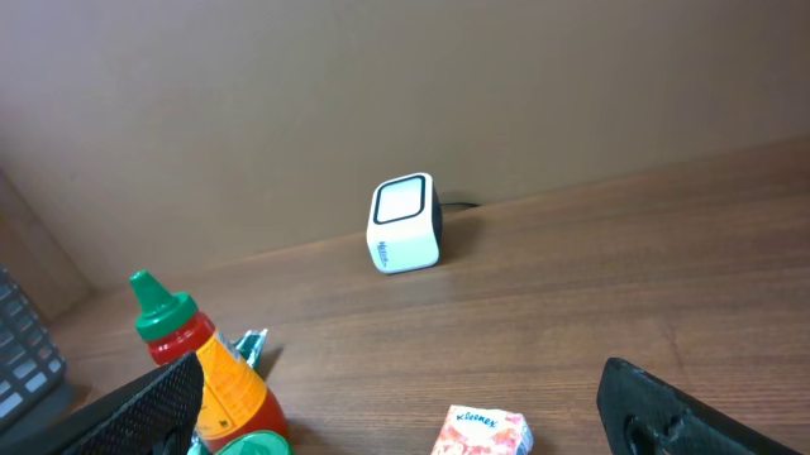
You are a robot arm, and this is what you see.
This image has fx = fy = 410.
If a spotlight crossed the photo starting at the left edge, would it light the green lid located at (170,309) after or before lighting the centre?
[a] before
[b] after
a
With the camera held level facing south, which way from centre lies the green lid, west or east?
[a] west
[b] east
b
If this photo were rotated 180 degrees, which would then sit nearer the top edge, the bottle located at (241,410) or the green lid?
[a] the green lid
[b] the bottle
b
Would an arrow drawn from the gripper pointing away from the bottle located at (241,410) aim to the right or left?
[a] right
[b] left
a
